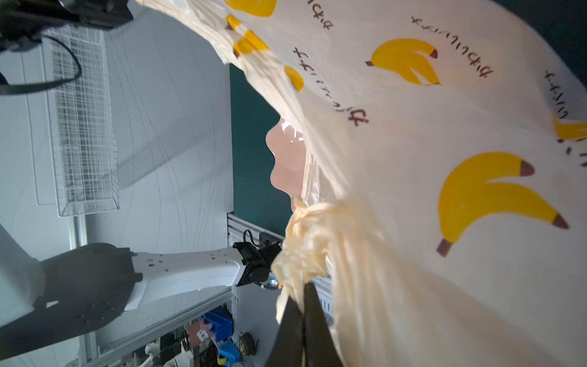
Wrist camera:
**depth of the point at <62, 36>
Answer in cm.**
44.1 centimeters

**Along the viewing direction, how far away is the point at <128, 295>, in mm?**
272 millimeters

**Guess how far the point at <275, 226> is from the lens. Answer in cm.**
59.6 centimeters

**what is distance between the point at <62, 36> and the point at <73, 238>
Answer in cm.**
42.5 centimeters

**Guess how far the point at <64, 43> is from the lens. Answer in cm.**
44.4 centimeters

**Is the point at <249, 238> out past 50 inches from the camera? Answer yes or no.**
no

